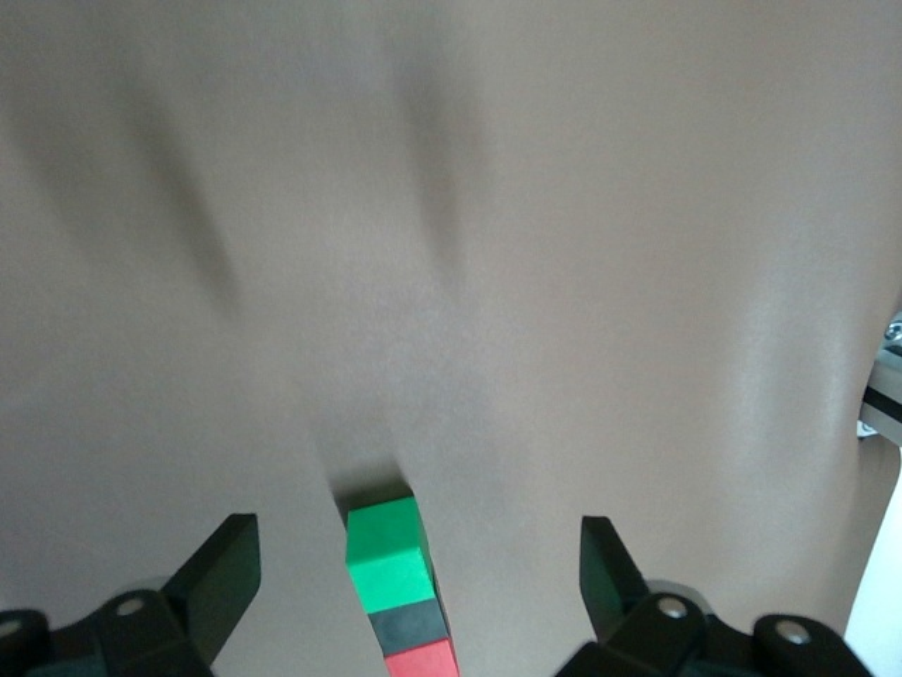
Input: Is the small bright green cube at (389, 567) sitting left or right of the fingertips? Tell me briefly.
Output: The answer is left.
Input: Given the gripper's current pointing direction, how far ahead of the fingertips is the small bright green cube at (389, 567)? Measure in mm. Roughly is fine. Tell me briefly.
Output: Still 73 mm.
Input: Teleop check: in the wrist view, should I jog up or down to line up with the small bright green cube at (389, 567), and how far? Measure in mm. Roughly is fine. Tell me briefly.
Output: Estimate: 43 mm down.
